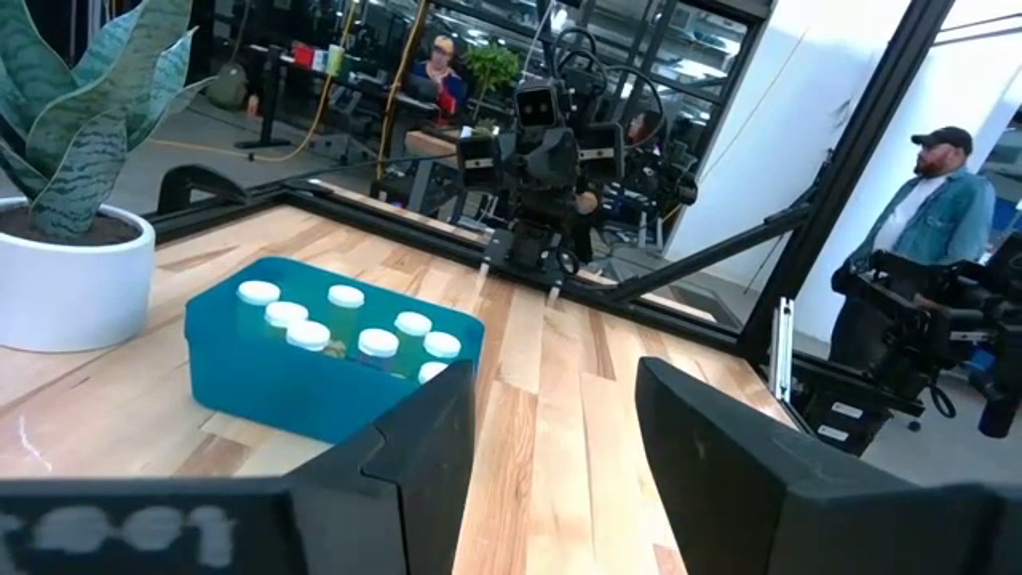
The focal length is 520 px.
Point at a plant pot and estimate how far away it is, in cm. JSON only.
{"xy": [72, 288], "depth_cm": 32.4}
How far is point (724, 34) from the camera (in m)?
3.663
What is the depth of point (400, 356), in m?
0.388
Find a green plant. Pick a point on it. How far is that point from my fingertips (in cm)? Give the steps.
Where the fingertips would meet: at (562, 382), depth: about 11.0 cm
Green plant: at (491, 61), depth: about 268.1 cm
Forward = object depth - fingertip depth = 268.1 - 11.0 = 257.1 cm
Right of the fingertips: about -13.4 cm
Down from the fingertips: about -122.0 cm
Distance = sqrt(forward^2 + right^2 + down^2) = sqrt(257.1^2 + (-13.4)^2 + (-122.0)^2) = 284.9 cm
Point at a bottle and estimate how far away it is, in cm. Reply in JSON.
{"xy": [412, 325], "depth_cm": 39.8}
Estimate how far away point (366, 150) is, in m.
4.111
